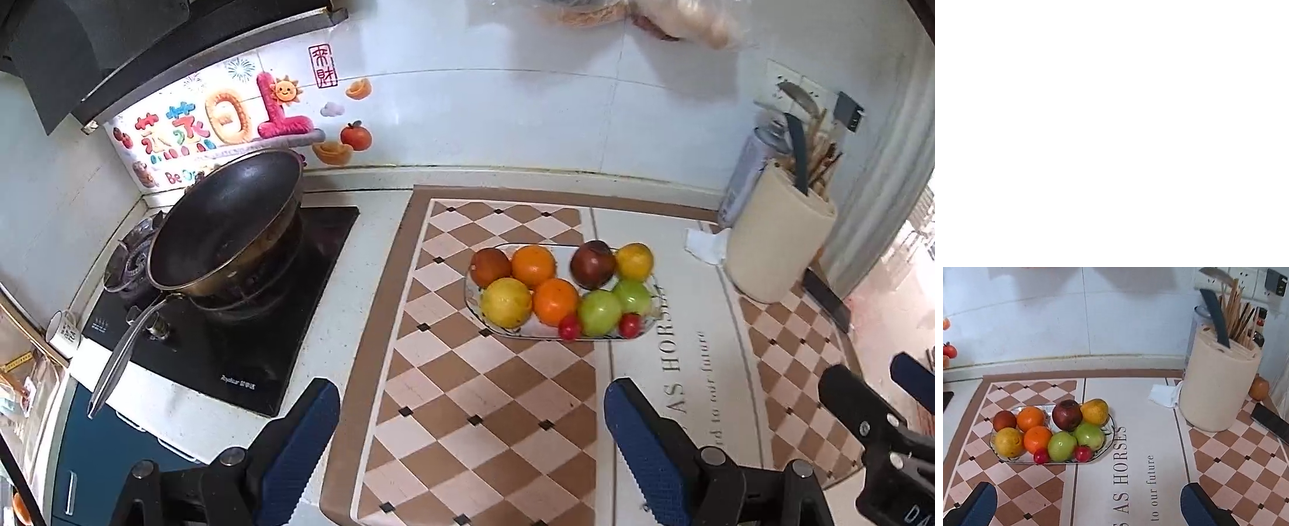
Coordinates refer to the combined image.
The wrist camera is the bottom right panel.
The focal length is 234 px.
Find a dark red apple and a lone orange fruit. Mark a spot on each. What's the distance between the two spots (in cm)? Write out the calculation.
Dark red apple: pixel (1067, 414), depth ≈ 47.8 cm
Lone orange fruit: pixel (1258, 389), depth ≈ 51.9 cm
Difference across the image ≈ 52.1 cm
Depth difference = 51.9 - 47.8 = 4.1 cm
Total distance = √(difference across the image² + depth difference²) = √(52.1² + 4.1²) = 52.3 cm
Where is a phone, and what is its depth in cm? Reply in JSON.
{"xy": [1274, 423], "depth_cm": 47.3}
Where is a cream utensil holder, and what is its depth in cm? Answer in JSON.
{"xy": [1218, 385], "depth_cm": 40.0}
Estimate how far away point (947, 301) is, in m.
0.50
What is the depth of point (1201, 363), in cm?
41.0
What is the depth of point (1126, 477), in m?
0.44
